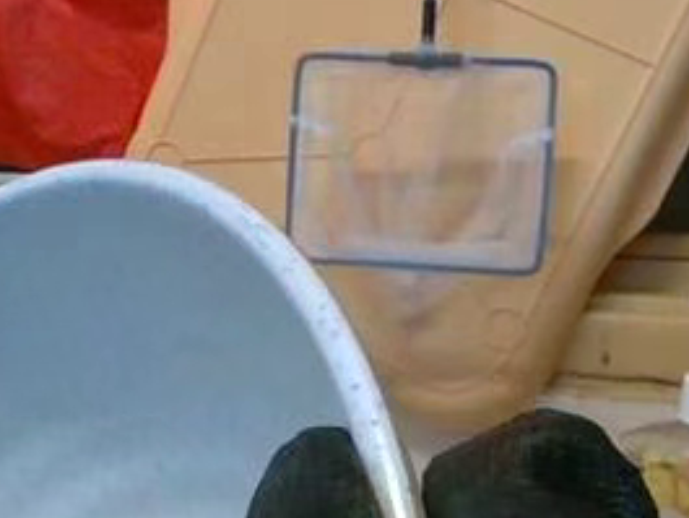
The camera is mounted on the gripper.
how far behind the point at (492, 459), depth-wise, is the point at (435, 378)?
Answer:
~467mm.
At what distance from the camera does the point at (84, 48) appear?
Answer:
~635mm.
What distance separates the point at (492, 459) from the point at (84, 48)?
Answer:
~595mm.
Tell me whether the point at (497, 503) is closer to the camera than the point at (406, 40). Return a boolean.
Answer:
True
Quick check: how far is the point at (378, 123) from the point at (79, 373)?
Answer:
~366mm.
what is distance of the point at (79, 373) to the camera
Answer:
~166mm.
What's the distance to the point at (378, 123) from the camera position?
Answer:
~518mm.
